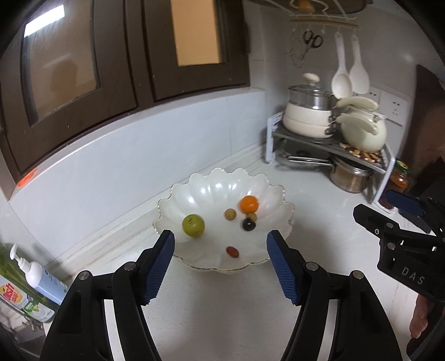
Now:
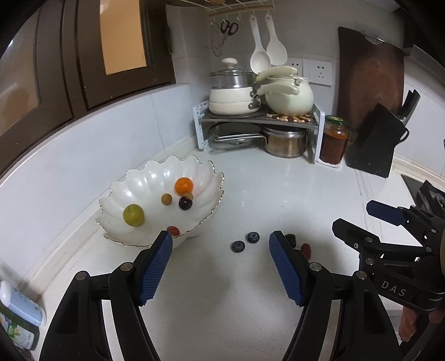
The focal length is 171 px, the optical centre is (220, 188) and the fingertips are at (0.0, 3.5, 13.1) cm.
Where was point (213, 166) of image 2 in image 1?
[283, 192]
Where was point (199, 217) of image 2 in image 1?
[262, 243]
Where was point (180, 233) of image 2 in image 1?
[239, 256]
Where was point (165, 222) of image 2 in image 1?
[224, 239]
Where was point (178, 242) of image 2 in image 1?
[238, 265]
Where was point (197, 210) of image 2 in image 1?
[259, 234]
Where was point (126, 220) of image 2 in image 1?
[184, 229]
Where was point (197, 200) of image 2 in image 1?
[261, 224]
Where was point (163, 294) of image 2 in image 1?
[206, 312]
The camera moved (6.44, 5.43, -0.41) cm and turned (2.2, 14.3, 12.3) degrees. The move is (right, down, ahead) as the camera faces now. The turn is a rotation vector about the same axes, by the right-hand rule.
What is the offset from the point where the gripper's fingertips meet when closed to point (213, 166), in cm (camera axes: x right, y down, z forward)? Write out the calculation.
In image 1: (283, 192)
Lens distortion: too large to triangulate
Depth ≈ 38.5 cm
Right of the camera = (x - centre x) · depth / focal length = (213 - 220) · 38.5 / 171 = -1.6 cm
Down from the camera = (y - centre y) · depth / focal length = (166 - 188) · 38.5 / 171 = -5.0 cm
From the fingertips = (right, down, depth) - fingertips = (-1.6, -5.0, 38.5) - (0.0, 3.5, 13.1) = (-1.6, -8.5, 25.4) cm
Would closing now pinch that exact spot? no
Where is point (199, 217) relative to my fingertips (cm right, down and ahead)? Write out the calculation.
In image 1: (262, 243)
Lens distortion: too large to triangulate
Depth ≈ 34.2 cm
Right of the camera ≈ -4.2 cm
Down from the camera ≈ 6.0 cm
From the fingertips = (right, down, depth) - fingertips = (-4.2, 6.0, 34.2) - (0.0, 3.5, 13.1) = (-4.2, 2.5, 21.1) cm
Would closing now pinch that exact spot? no
